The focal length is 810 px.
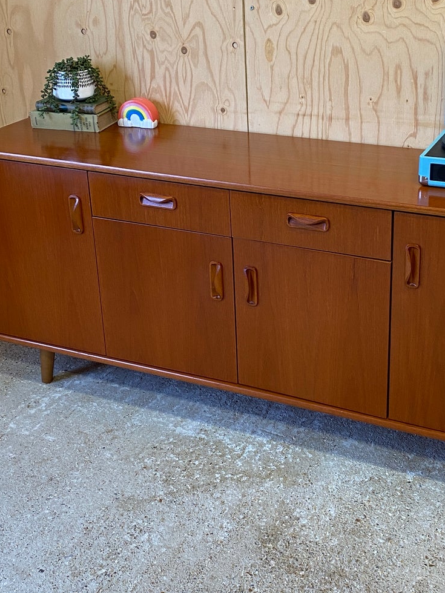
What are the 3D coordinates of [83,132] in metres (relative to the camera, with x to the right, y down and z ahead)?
(-0.44, -0.53, 2.59)

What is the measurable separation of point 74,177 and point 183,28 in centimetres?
59

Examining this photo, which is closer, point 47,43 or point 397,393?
point 397,393

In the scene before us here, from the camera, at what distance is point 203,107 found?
8.35 ft

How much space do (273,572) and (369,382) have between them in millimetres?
540

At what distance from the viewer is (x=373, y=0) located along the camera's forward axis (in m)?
2.16

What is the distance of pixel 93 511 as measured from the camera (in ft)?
7.21

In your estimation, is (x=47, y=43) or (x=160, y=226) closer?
(x=160, y=226)

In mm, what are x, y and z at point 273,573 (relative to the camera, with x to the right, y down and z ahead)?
(122, 654, 1969)

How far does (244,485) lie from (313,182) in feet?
2.77

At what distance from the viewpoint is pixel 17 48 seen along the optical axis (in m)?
2.75

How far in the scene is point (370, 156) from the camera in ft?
7.34

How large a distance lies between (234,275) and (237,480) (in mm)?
563

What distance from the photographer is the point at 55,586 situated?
1.98m

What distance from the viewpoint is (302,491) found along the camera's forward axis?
2.22m

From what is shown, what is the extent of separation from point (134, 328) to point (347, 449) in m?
0.73

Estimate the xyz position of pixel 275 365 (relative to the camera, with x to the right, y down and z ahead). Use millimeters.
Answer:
(149, 191, 2296)

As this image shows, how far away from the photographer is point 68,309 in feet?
8.41

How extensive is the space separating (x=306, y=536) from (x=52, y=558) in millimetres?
622

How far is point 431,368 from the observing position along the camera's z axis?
207 centimetres
